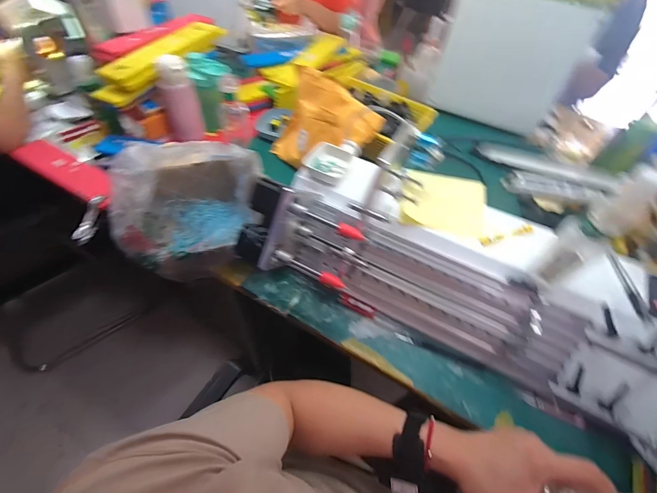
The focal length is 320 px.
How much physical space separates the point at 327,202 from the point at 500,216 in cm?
31.8

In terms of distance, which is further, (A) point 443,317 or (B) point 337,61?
(B) point 337,61

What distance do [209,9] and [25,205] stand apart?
2.993ft

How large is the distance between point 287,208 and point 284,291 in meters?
0.188

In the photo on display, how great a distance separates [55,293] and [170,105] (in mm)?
857

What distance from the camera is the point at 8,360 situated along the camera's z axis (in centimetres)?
109.0

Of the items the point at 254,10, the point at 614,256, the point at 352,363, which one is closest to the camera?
the point at 614,256

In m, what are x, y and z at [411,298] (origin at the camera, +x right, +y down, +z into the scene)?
(0.146, 0.090, 0.567)

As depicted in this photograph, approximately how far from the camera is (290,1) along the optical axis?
1.337 meters

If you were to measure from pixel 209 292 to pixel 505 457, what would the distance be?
1.212 metres

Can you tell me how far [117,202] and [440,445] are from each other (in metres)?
0.627

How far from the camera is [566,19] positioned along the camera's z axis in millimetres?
786

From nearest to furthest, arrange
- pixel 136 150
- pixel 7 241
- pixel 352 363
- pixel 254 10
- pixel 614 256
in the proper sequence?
pixel 614 256 < pixel 136 150 < pixel 352 363 < pixel 7 241 < pixel 254 10

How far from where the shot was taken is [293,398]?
43.0 cm

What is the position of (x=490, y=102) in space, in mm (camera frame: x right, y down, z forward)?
(511, -452, 1021)

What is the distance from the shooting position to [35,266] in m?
1.051

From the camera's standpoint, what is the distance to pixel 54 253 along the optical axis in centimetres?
109.3

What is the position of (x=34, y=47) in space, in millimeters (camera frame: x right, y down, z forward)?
(-816, -551, 900)

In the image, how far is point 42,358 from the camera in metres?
1.168

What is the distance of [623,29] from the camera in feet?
3.485

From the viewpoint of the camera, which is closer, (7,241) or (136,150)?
(136,150)

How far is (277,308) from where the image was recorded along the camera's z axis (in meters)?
0.597

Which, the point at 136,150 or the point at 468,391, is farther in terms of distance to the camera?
the point at 136,150
